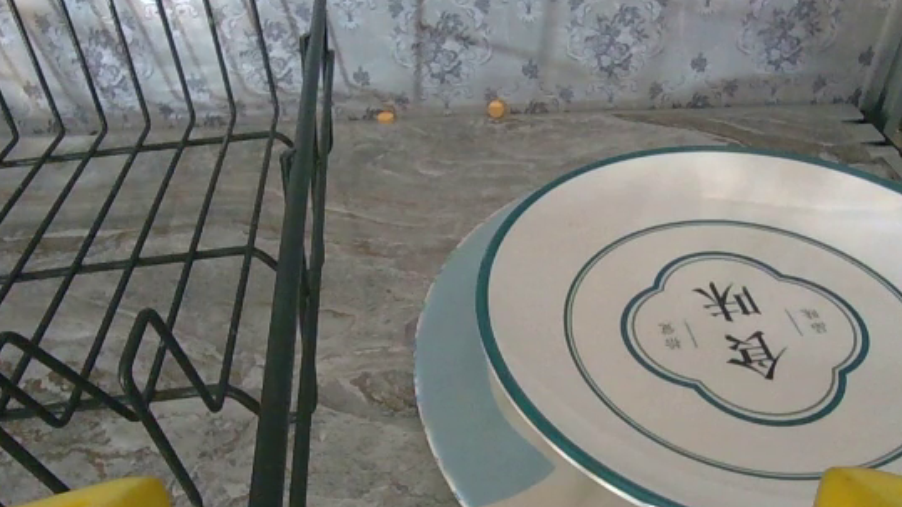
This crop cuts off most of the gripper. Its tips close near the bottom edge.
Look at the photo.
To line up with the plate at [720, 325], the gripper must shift right.
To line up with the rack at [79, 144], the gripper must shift left.
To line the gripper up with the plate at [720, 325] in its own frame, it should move 9 cm right and 6 cm down.
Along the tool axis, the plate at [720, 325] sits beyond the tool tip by 14 cm.
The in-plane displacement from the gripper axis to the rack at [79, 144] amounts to 27 cm left and 4 cm down.
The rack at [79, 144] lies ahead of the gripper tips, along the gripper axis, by 35 cm.
